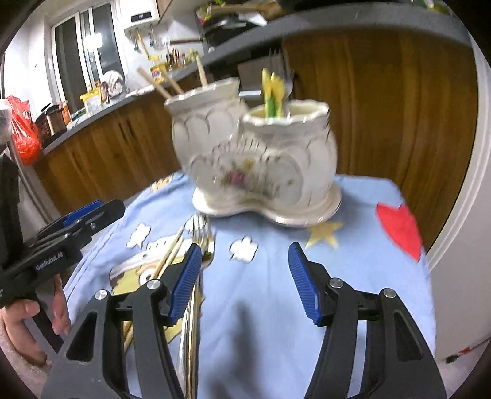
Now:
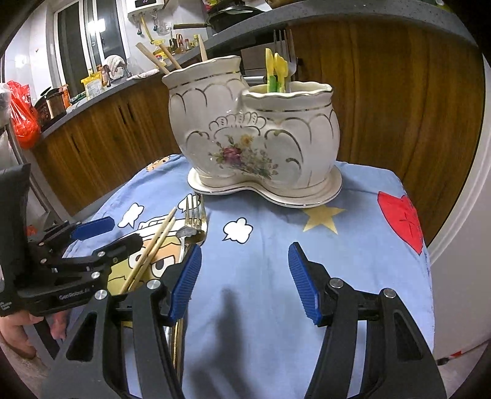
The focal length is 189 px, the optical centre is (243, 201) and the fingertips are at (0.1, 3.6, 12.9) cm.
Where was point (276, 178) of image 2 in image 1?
[278, 199]
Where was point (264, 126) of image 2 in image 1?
[265, 150]
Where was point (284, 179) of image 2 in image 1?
[285, 199]
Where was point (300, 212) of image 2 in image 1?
[302, 229]
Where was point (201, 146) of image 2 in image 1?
[205, 171]
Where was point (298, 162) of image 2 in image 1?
[299, 183]
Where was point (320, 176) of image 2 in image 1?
[320, 194]
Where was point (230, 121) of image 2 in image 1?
[233, 146]
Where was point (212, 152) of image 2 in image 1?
[216, 176]
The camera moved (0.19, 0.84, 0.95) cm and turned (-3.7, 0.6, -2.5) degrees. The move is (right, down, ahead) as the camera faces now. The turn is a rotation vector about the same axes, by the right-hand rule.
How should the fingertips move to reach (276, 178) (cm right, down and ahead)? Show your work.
Match in image 1: (278, 199)
Lens distortion: small
Corrected for the turn = (278, 199) rotated by (3.7, -0.6, 2.5) degrees = (276, 188)
Shift in y = 188 - 178 = 10 px
Pixels from centre = 188 - 201 = -13 px
Depth = (focal length · move down - pixels from centre · move ahead) / shift = (189 · 0.84 - (-13) · 0.95) / 10 = (158.76 - (-12.35)) / 10 = 171.11 / 10 = 17.1 cm
Right of the camera = (x - centre x) · depth / focal length = (276 - 243) · 17.1 / 189 = 3.0 cm
Down from the camera = (y - centre y) · depth / focal length = (178 - 201) · 17.1 / 189 = -2.1 cm
Offset = (right, down, depth) - fingertips = (3.0, -2.1, 17.1) - (0.1, 3.6, 12.9) = (2.9, -5.7, 4.2) cm
Between the fingers? no
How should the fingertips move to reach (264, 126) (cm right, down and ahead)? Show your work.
Match in image 1: (265, 150)
Lens distortion: too large to triangulate
Depth ≈ 13.6 cm
Right of the camera ≈ 1.6 cm
Down from the camera ≈ -5.8 cm
Offset = (right, down, depth) - fingertips = (1.6, -5.8, 13.6) - (0.1, 3.6, 12.9) = (1.5, -9.4, 0.7) cm
Between the fingers? no
